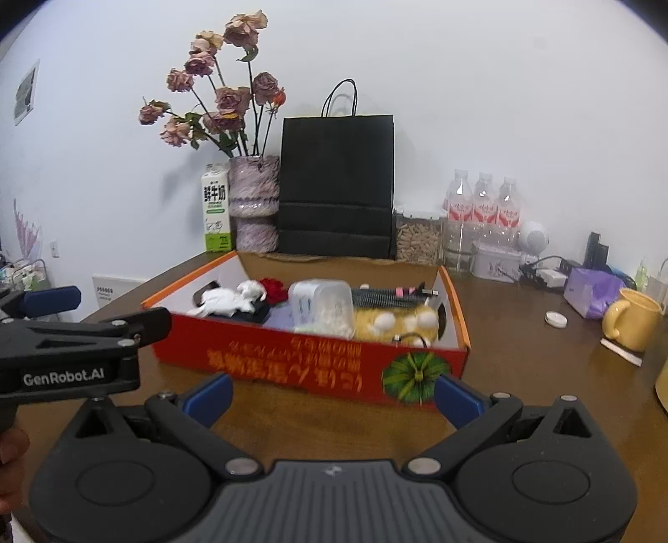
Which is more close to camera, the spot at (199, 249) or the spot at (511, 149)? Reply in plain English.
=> The spot at (511, 149).
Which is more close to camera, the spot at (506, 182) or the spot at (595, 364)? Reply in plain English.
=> The spot at (595, 364).
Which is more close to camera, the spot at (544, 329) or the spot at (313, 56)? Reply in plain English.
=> The spot at (544, 329).
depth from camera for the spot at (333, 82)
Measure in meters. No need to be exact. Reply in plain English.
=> It's 0.64m away.
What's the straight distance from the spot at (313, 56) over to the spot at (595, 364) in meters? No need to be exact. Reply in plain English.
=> Close to 0.89m.
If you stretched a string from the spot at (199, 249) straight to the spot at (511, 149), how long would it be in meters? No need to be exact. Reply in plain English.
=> Straight line: 0.95m.
